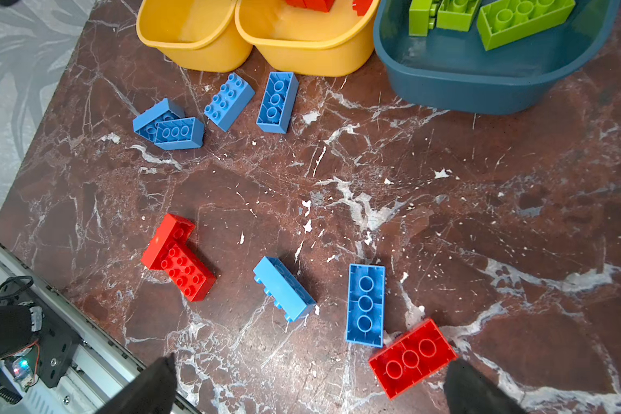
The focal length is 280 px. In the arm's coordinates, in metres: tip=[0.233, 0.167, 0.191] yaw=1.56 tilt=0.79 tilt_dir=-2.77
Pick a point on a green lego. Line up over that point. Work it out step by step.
Green lego: pixel (534, 9)
Spot straight below the gripper: (368, 319)
Error right in the picture ~ 0.164 m
Error up in the picture ~ 0.252 m
Picture right, in the arm's axes = (cos(yaw), sin(yaw)) = (cos(1.56), sin(1.56)) = (0.011, 1.000)
Picture up, in the arm's axes = (-sin(yaw), cos(yaw)) = (-1.000, 0.011)
Move = error right * picture right + error up * picture up = 0.164 * (0.011, 1.000) + 0.252 * (-1.000, 0.011) = (-0.250, 0.167) m
Goal = tip + move = (0.233, 0.167) + (-0.250, 0.167) = (-0.017, 0.334) m
Length of the move = sqrt((-0.250)**2 + 0.167**2) = 0.301 m
Lined up before moving (within 0.02 m)? 0.301 >= 0.02, so no
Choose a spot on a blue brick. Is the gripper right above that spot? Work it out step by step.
Blue brick: pixel (366, 277)
Spot straight below the gripper: (368, 319)
Error right in the picture ~ 0.002 m
Error up in the picture ~ 0.035 m
Picture right, in the arm's axes = (cos(yaw), sin(yaw)) = (cos(1.56), sin(1.56)) = (0.011, 1.000)
Picture up, in the arm's axes = (-sin(yaw), cos(yaw)) = (-1.000, 0.011)
Move = error right * picture right + error up * picture up = 0.002 * (0.011, 1.000) + 0.035 * (-1.000, 0.011) = (-0.035, 0.002) m
Goal = tip + move = (0.233, 0.167) + (-0.035, 0.002) = (0.198, 0.169) m
Length of the move = sqrt((-0.035)**2 + 0.002**2) = 0.035 m
Lined up (within 0.02 m)? 0.035 >= 0.02, so no
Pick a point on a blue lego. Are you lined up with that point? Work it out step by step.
Blue lego: pixel (293, 299)
Spot straight below the gripper: (368, 319)
Error right in the picture ~ -0.066 m
Error up in the picture ~ 0.017 m
Picture right, in the arm's axes = (cos(yaw), sin(yaw)) = (cos(1.56), sin(1.56)) = (0.011, 1.000)
Picture up, in the arm's axes = (-sin(yaw), cos(yaw)) = (-1.000, 0.011)
Move = error right * picture right + error up * picture up = -0.066 * (0.011, 1.000) + 0.017 * (-1.000, 0.011) = (-0.018, -0.066) m
Goal = tip + move = (0.233, 0.167) + (-0.018, -0.066) = (0.215, 0.101) m
Length of the move = sqrt((-0.018)**2 + (-0.066)**2) = 0.068 m
Lined up (within 0.02 m)? 0.068 >= 0.02, so no
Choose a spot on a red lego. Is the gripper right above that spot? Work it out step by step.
Red lego: pixel (420, 353)
Spot straight below the gripper: (368, 319)
Error right in the picture ~ 0.042 m
Error up in the picture ~ -0.024 m
Picture right, in the arm's axes = (cos(yaw), sin(yaw)) = (cos(1.56), sin(1.56)) = (0.011, 1.000)
Picture up, in the arm's axes = (-sin(yaw), cos(yaw)) = (-1.000, 0.011)
Move = error right * picture right + error up * picture up = 0.042 * (0.011, 1.000) + (-0.024) * (-1.000, 0.011) = (0.024, 0.042) m
Goal = tip + move = (0.233, 0.167) + (0.024, 0.042) = (0.257, 0.209) m
Length of the move = sqrt(0.024**2 + 0.042**2) = 0.048 m
Lined up (within 0.02 m)? 0.048 >= 0.02, so no
